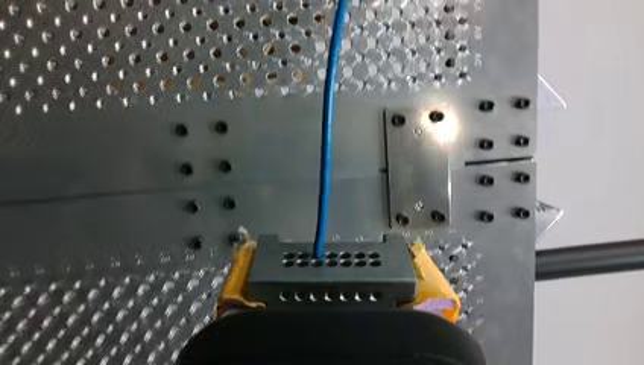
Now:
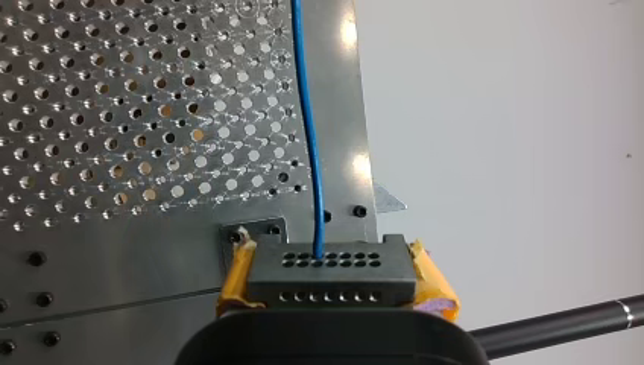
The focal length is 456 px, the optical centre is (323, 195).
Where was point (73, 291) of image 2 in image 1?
[251, 160]
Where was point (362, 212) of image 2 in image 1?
[525, 104]
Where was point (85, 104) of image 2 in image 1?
out of view
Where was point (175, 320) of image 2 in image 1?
[337, 196]
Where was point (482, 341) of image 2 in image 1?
[621, 251]
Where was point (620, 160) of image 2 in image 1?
out of view
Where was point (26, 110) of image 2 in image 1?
out of view
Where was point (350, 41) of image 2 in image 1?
out of view
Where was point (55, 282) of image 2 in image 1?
[235, 150]
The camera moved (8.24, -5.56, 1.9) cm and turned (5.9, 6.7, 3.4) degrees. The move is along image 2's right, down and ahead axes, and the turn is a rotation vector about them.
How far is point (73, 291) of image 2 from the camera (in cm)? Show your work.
Same point in image 1: (251, 160)
Lens distortion: small
Corrected for the turn = (251, 160) rotated by (-5.9, -6.7, -3.4) degrees = (195, 213)
Disparity in x = 195 - 73 = 122 px
Pixels from centre = 195 - 323 = -128 px
Depth = (focal length * move right - pixels from centre * move ahead) / disparity = (456 * 8.24 - (-128) * 1.9) / 122 = (3757.44 - (-243.2)) / 122 = 4000.64 / 122 = 32.8 cm
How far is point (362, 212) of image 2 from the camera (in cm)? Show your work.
Same point in image 1: (525, 104)
Lens distortion: small
Corrected for the turn = (525, 104) rotated by (-5.9, -6.7, -3.4) degrees = (458, 145)
Disparity in x = 458 - 362 = 96 px
Pixels from centre = 458 - 323 = 135 px
Depth = (focal length * move right - pixels from centre * move ahead) / disparity = (456 * 8.24 - 135 * 1.9) / 96 = (3757.44 - 256.5) / 96 = 3500.94 / 96 = 36.5 cm
